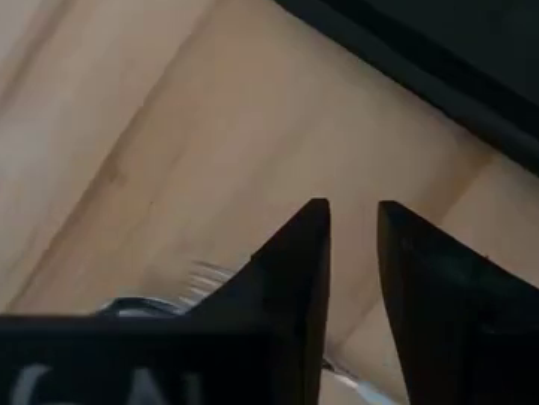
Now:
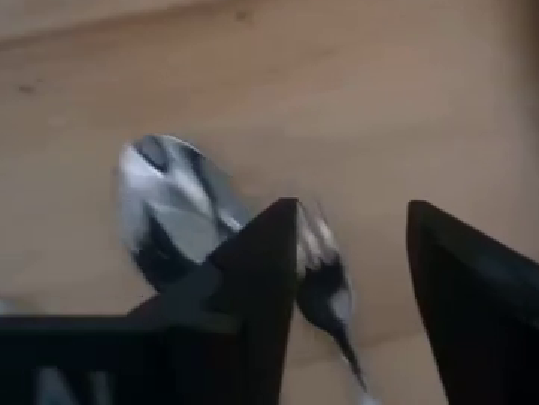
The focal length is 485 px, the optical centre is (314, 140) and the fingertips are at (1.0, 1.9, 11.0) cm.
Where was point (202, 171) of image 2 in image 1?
[151, 305]
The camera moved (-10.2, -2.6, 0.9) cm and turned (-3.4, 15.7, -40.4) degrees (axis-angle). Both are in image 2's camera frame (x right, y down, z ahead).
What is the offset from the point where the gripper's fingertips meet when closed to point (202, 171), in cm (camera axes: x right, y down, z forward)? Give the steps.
Same point in image 1: (151, 305)
Lens distortion: small
Corrected for the turn = (151, 305) rotated by (3.4, -15.7, 40.4) degrees = (-77, 84)
Parallax in x = -77 − 202 = -279 px
Pixels from centre = -77 − 314 = -391 px
Depth = (focal length × move right − pixels from centre × move ahead) ÷ parallax = (485 × (-10.2) − (-391) × 0.9) ÷ (-279) = (-4947 − (-351.9)) ÷ (-279) = -4595.1 ÷ (-279) = 16.5 cm
Right of the camera = (x − centre x) × depth ÷ focal length = (202 − 314) × 16.5 ÷ 485 = -3.8 cm
Down from the camera = (y − centre y) × depth ÷ focal length = (171 − 140) × 16.5 ÷ 485 = 1.1 cm
Offset = (right, down, depth) − fingertips = (-3.8, 1.1, 16.5) − (1.0, 1.9, 11.0) = (-4.8, -0.8, 5.5) cm
Between the fingers? no
